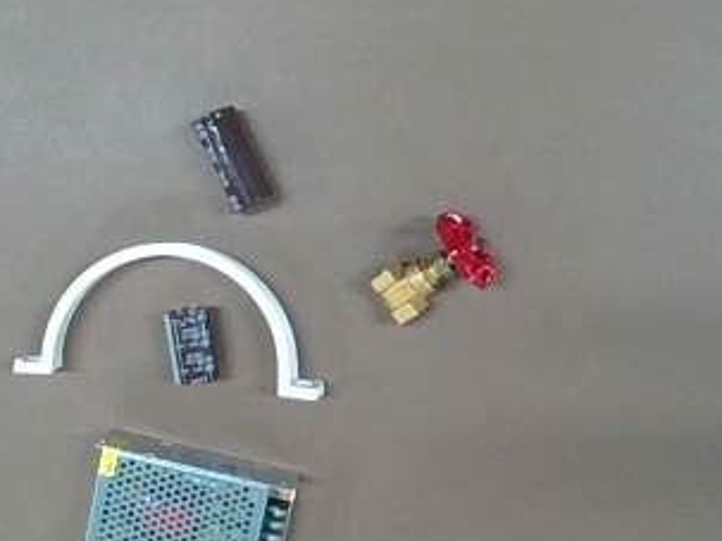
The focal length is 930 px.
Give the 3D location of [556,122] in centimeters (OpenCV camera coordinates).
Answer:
(12.2, -9.2, 58.8)

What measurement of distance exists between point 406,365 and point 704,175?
22.3 cm

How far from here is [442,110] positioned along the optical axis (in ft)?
1.931

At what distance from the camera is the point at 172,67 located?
590 millimetres

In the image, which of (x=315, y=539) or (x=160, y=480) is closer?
(x=160, y=480)

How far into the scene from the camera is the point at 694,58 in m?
0.583

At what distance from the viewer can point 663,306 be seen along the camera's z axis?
0.596 metres

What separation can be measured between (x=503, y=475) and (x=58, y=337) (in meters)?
0.304

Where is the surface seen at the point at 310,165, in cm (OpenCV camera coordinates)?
(-3.2, -6.6, 59.4)

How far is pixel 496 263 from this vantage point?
1.956ft

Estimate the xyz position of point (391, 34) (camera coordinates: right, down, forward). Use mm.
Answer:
(19, -147, 585)

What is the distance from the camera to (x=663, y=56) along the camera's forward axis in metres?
0.583

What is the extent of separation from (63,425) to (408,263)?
25.5 centimetres

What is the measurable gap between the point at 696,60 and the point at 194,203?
1.075 feet

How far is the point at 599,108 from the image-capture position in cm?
58.6

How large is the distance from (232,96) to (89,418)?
0.764 feet

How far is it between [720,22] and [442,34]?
0.172 metres

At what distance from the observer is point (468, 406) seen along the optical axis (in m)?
0.605

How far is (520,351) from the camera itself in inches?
23.65
